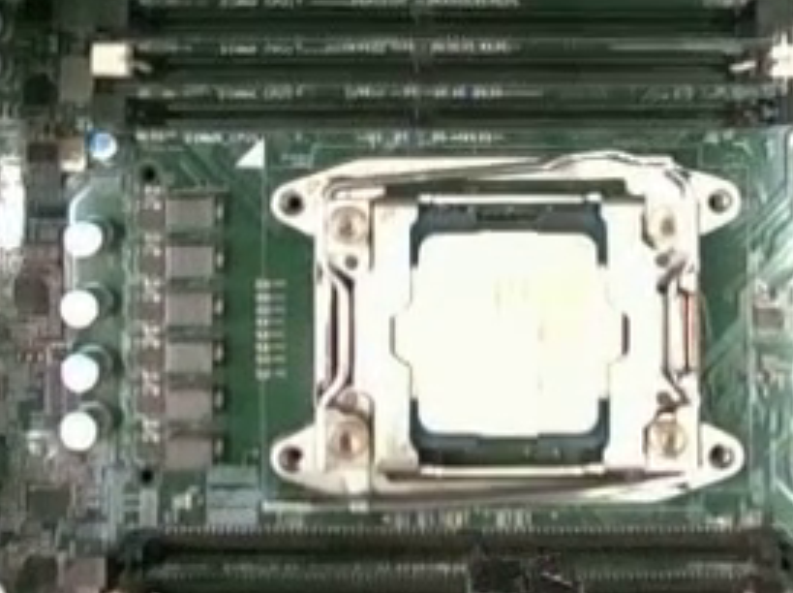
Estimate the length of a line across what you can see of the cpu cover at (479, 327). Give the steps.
Physical size ≈ 8.4 cm
Edges: (313, 329), (700, 326)
Size in pixels = √((700 − 313)² + (329 − 326)²) = 387 px
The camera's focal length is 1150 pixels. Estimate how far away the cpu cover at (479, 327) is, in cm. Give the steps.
Depth = focal length × physical size ÷ size in pixels = 1150 × 8.4 ÷ 387 = 25.0 cm
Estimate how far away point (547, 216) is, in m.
0.251
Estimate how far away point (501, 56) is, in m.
0.255
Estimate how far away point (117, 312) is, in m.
0.254
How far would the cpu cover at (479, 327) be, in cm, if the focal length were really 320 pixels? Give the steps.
Depth = focal length × physical size ÷ size in pixels = 320 × 8.4 ÷ 387 = 6.9 cm
